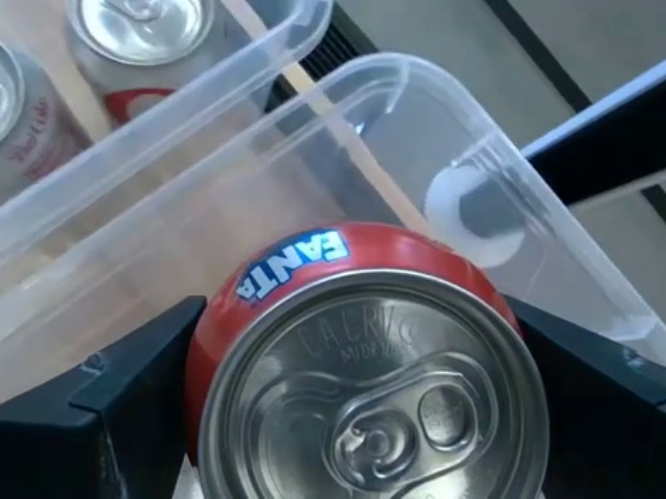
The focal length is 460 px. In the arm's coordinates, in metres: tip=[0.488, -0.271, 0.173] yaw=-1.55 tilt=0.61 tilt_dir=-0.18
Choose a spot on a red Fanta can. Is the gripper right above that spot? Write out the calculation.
Red Fanta can: pixel (357, 372)
Going straight down, the gripper lands at: (356, 322)
Error right in the image ≈ -0.007 m
Error up in the image ≈ -0.011 m
Image right, in the arm's axes = (cos(yaw), sin(yaw)) = (cos(-1.55), sin(-1.55)) = (0.021, -1.000)
Image up, in the arm's axes = (-sin(yaw), cos(yaw)) = (1.000, 0.021)
Move = error right × image right + error up × image up = -0.007 × (0.021, -1.000) + (-0.011) × (1.000, 0.021) = (-0.011, 0.007) m
Target = tip + move = (0.488, -0.271) + (-0.011, 0.007) = (0.477, -0.264) m
Length of the move = √((-0.011)² + 0.007²) = 0.013 m
Lined up (within 0.02 m)? 0.013 < 0.02, so yes
